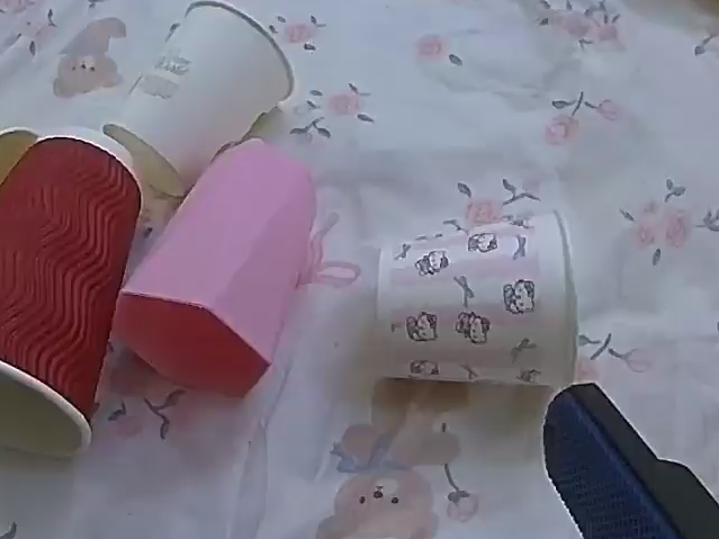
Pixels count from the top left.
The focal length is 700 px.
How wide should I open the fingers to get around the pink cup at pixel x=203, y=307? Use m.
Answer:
0.056
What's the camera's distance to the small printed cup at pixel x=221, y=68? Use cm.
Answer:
32.3
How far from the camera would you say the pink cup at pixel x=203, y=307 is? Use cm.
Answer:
23.7
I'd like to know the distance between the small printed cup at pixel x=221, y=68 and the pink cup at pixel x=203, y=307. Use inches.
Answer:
5.2
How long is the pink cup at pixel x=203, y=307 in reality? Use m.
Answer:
0.107
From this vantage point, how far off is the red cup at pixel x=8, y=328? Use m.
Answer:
0.224
